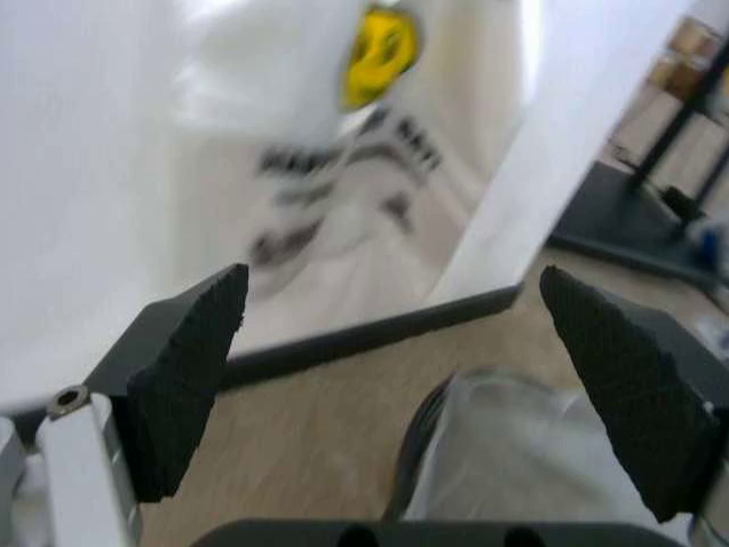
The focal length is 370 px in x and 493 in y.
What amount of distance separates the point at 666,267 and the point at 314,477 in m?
1.103

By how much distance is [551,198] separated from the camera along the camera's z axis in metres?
0.659

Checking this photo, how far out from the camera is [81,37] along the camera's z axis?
0.852 feet

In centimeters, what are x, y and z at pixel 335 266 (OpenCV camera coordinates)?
(-3.8, -0.8, 51.1)

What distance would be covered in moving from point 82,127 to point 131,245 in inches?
3.94

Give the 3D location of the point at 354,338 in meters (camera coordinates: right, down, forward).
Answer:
(-0.016, 0.078, 0.599)

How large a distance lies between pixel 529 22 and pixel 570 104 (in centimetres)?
16.3

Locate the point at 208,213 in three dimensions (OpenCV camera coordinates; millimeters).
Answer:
(-159, -46, 380)

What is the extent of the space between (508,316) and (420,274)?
255 millimetres

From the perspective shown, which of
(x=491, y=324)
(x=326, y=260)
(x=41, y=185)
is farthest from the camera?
(x=491, y=324)

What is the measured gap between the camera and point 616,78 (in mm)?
543

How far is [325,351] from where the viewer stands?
0.570 metres

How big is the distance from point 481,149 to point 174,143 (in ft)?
1.228

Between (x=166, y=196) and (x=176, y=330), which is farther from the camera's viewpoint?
(x=166, y=196)

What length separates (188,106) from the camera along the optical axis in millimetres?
315

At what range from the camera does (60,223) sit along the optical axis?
12.81 inches

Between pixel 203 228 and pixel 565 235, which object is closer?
pixel 203 228

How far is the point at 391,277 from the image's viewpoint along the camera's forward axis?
58.3 centimetres

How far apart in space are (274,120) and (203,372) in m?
0.242

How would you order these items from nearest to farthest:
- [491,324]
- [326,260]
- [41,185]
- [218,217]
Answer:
[41,185], [218,217], [326,260], [491,324]

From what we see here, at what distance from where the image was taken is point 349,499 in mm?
470

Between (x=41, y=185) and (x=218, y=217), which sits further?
(x=218, y=217)

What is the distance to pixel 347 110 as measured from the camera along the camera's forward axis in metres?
0.329
